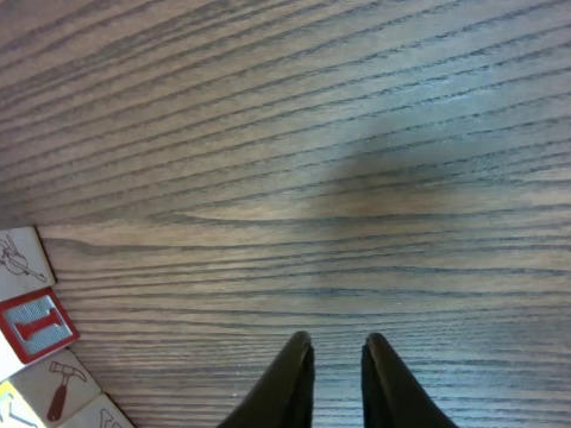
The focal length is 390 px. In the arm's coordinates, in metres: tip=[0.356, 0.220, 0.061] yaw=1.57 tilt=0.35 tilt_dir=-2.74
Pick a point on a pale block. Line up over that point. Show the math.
Pale block: pixel (4, 271)
Where the gripper would land: (359, 278)
Gap right in the image ~ -0.156 m
Gap up in the image ~ 0.000 m
Image right, in the arm's axes = (cos(yaw), sin(yaw)) = (cos(1.57), sin(1.57)) = (0.001, 1.000)
Image up, in the arm's axes = (-sin(yaw), cos(yaw)) = (-1.000, 0.001)
Move = gap right * image right + gap up * image up = -0.156 * (0.001, 1.000) + 0.000 * (-1.000, 0.001) = (0.000, -0.156) m
Target = tip + move = (0.356, 0.220) + (0.000, -0.156) = (0.356, 0.064) m
Distance to move = sqrt(0.000**2 + (-0.156)**2) = 0.156 m
Already lined up (within 0.02 m)? 0.156 >= 0.02, so no
